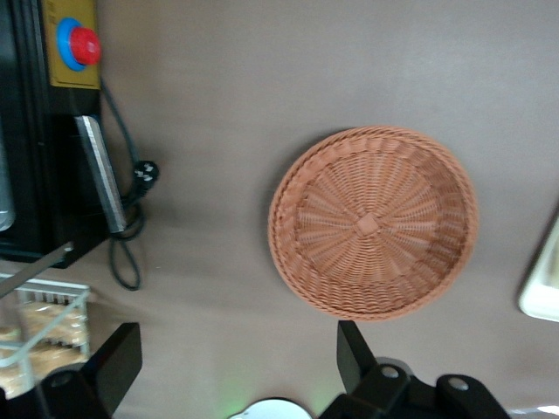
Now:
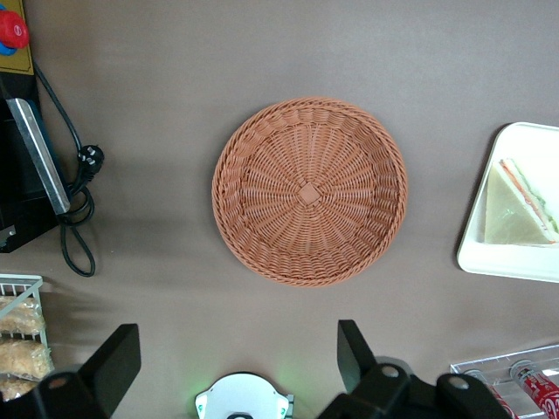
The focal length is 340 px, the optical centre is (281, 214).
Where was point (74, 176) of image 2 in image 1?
[128, 190]
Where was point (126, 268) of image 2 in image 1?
[170, 285]
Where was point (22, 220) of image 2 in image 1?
[78, 234]
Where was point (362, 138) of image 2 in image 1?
[430, 170]
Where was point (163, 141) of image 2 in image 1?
[220, 161]
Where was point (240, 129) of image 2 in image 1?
[305, 155]
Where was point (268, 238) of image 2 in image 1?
[319, 266]
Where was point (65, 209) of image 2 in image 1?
[120, 228]
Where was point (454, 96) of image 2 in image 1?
[536, 130]
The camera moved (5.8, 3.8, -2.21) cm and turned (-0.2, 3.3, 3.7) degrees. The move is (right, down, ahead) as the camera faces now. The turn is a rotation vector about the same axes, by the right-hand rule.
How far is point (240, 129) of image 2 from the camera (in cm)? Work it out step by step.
In image 1: (305, 155)
Lens distortion: small
With the camera's turn undone = (305, 155) rotated by (0.2, -3.3, -3.7) degrees = (282, 153)
Parallax in x = 282 - 240 = 42 px
Pixels from centre = 282 - 281 = 1 px
Depth = (focal length * move right - pixels from centre * move ahead) / parallax = (340 * 5.8 - 1 * (-2.21)) / 42 = (1972 - (-2.21)) / 42 = 1974.21 / 42 = 47.0 cm
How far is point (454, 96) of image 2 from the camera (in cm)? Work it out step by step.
In image 1: (536, 130)
Lens distortion: small
With the camera's turn undone = (536, 130) rotated by (0.2, -3.3, -3.7) degrees = (501, 117)
Parallax in x = 501 - 454 = 47 px
Pixels from centre = 501 - 281 = 220 px
Depth = (focal length * move right - pixels from centre * move ahead) / parallax = (340 * 5.8 - 220 * (-2.21)) / 47 = (1972 - (-486.2)) / 47 = 2458.2 / 47 = 52.3 cm
